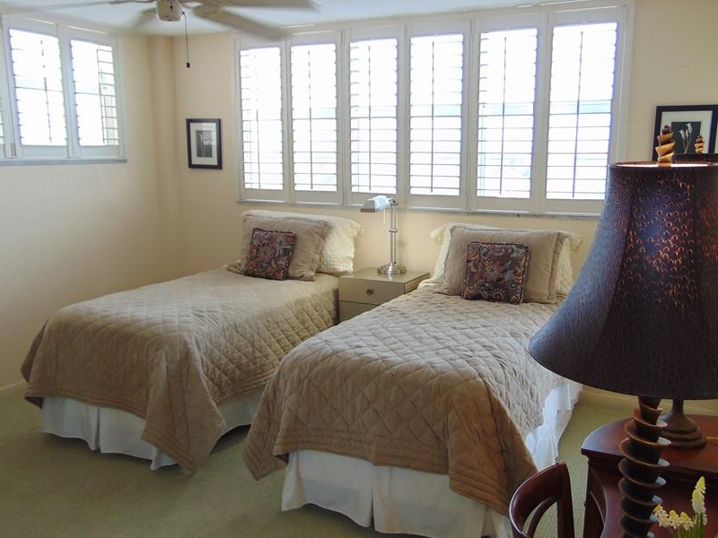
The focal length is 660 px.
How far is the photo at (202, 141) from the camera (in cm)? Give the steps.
Endpoints: (204, 118), (204, 169)
Physical span ≈ 40.9 cm
Apparent span = 169 - 118 = 51 px
Distance = focal length × physical span / apparent span = 660 × 40.9 / 51 = 529.3 cm
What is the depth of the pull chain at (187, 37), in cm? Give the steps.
Endpoints: (185, 12), (188, 69)
Physical span ≈ 21.8 cm
Apparent span = √((188 - 185)² + (69 - 12)²) = 57 px
Distance = focal length × physical span / apparent span = 660 × 21.8 / 57 = 252.4 cm
